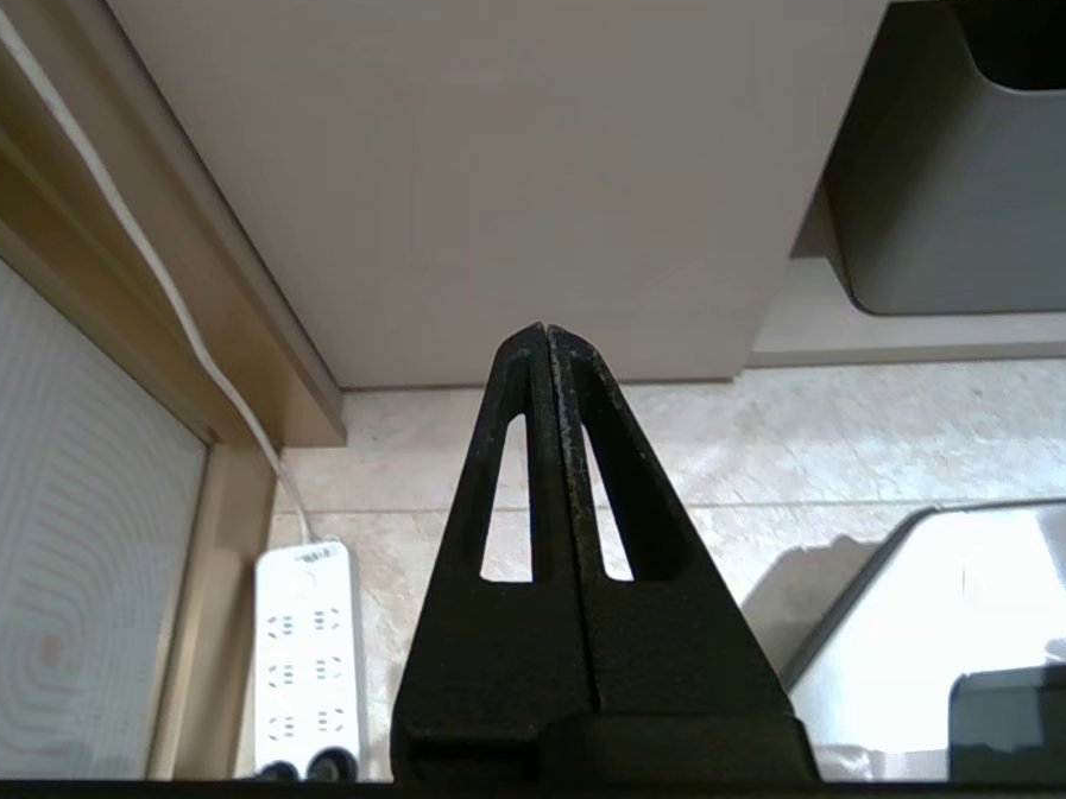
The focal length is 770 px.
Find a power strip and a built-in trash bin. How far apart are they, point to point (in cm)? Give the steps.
Power strip: pixel (307, 684), depth: about 68.0 cm
Built-in trash bin: pixel (1035, 156), depth: about 53.9 cm
Offset in the image plane: about 69.4 cm
Depth offset = 68.0 - 53.9 = 14.1 cm
Distance = sqrt(offset in the image plane^2 + depth offset^2) = sqrt(69.4^2 + 14.1^2) = 70.8 cm
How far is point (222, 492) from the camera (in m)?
0.734
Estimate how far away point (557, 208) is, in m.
0.563
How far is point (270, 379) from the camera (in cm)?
73.9
